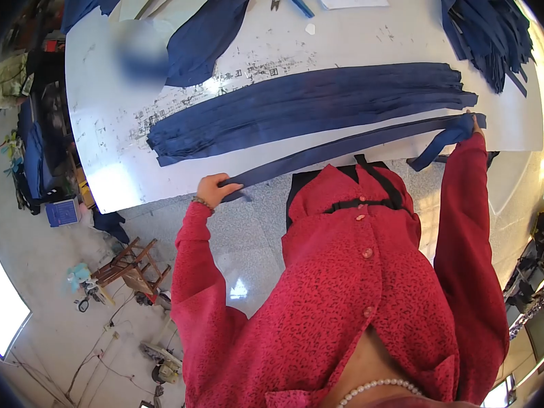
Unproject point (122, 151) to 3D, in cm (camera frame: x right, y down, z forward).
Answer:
(-61.9, -21.6, 68.3)

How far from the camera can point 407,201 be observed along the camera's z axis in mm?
395

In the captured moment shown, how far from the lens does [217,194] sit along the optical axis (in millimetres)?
459

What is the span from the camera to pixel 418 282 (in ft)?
0.54

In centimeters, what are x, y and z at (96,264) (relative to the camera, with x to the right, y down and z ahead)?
(-220.3, 75.7, 183.9)

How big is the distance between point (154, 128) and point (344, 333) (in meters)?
0.76

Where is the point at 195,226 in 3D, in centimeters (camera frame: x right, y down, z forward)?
(-16.0, 4.6, 41.5)

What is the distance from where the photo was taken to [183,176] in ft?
2.24

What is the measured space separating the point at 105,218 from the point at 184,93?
85.70 inches

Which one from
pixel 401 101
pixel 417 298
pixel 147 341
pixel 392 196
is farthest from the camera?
pixel 147 341

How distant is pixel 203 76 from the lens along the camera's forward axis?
524mm

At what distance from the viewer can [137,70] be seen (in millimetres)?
502

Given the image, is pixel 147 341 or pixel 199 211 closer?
pixel 199 211

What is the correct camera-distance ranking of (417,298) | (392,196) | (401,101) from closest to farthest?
(417,298) → (392,196) → (401,101)

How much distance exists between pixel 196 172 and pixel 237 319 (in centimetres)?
53.3

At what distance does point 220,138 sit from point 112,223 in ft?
7.48

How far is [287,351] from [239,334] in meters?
0.09

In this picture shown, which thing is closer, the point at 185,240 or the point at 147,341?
the point at 185,240

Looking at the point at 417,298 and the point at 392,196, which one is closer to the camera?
the point at 417,298

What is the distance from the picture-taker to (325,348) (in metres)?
0.15

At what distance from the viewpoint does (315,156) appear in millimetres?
460

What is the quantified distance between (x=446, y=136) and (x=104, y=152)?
49.90 inches

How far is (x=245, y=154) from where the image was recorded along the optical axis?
0.64m
